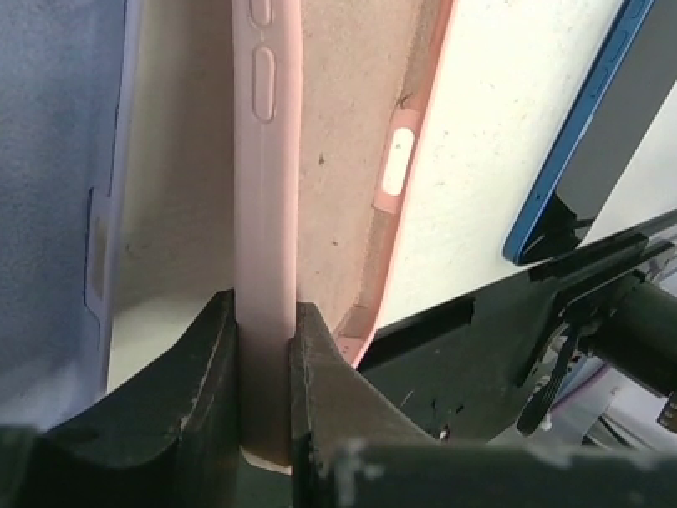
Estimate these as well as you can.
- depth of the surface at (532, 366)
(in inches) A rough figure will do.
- 16 inches
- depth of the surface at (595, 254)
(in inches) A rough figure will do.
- 16 inches
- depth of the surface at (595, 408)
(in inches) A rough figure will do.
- 28 inches
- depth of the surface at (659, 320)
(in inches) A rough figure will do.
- 17 inches
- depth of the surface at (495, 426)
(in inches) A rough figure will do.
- 17 inches
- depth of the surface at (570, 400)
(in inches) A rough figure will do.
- 22 inches
